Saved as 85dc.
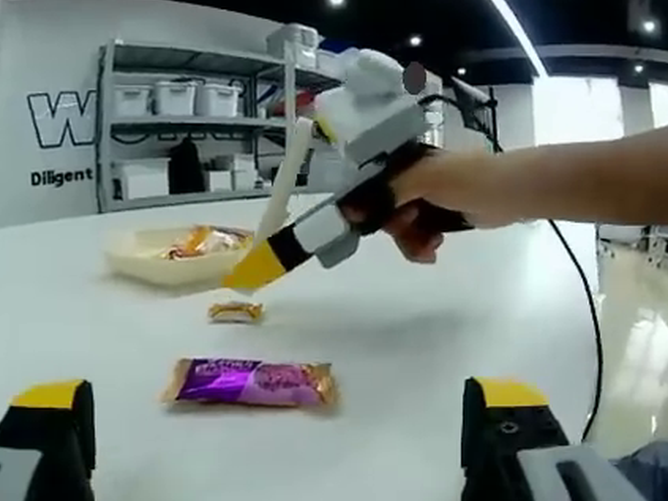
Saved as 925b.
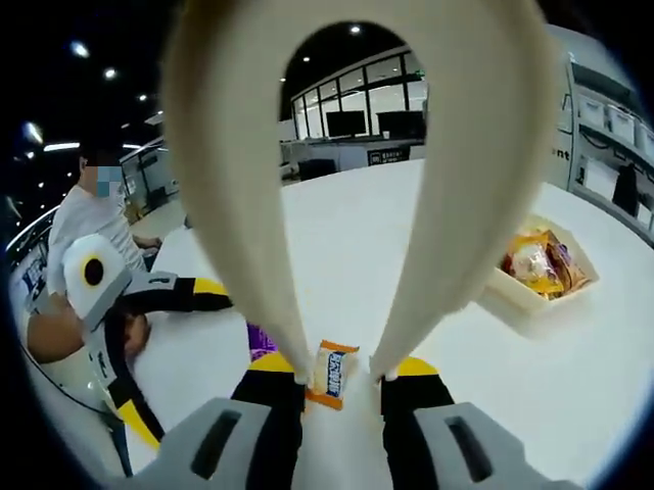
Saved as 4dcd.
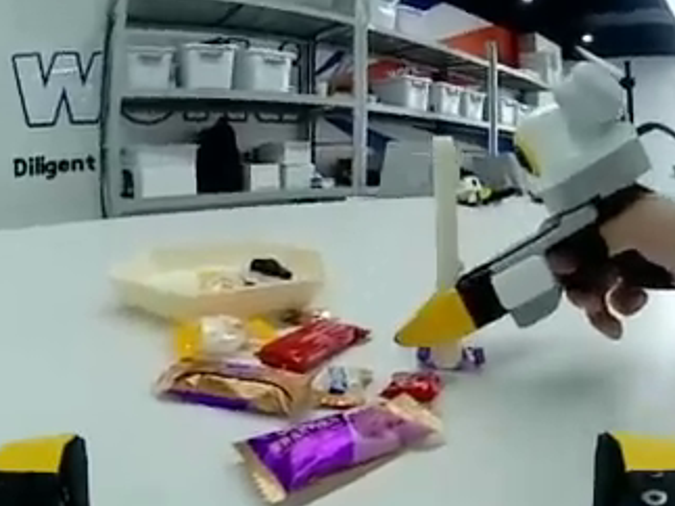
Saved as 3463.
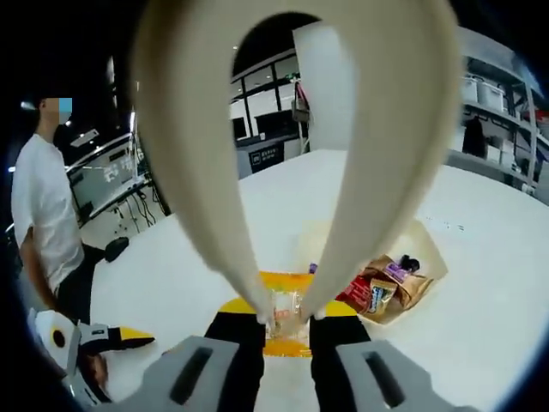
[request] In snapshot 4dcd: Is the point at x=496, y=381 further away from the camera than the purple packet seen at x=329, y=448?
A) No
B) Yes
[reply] B)
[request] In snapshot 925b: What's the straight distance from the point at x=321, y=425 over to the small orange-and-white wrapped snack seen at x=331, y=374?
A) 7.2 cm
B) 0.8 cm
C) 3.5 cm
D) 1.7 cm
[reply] C)
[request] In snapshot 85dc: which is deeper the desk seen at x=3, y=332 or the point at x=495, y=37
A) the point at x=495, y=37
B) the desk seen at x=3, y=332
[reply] A)
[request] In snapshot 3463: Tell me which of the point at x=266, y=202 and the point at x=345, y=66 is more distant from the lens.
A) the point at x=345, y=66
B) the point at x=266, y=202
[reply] A)
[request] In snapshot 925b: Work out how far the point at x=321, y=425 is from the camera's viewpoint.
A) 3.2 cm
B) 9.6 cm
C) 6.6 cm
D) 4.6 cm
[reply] B)
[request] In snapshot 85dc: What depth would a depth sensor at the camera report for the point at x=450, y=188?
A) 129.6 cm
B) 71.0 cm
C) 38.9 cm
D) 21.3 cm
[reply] D)
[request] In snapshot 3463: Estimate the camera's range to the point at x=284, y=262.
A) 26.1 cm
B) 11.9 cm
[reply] A)
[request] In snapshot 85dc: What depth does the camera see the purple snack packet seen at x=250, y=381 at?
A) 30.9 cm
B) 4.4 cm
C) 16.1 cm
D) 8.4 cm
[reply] C)
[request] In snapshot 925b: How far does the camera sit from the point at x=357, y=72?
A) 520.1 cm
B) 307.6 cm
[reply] B)
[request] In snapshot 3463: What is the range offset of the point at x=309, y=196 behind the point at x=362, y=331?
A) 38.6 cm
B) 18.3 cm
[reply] A)
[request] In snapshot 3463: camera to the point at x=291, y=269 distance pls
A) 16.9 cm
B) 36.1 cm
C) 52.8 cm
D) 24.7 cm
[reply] D)
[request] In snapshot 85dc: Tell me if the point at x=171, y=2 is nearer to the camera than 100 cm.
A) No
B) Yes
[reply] A)
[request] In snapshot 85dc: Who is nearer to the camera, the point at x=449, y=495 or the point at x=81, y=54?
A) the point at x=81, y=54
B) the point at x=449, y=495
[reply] B)
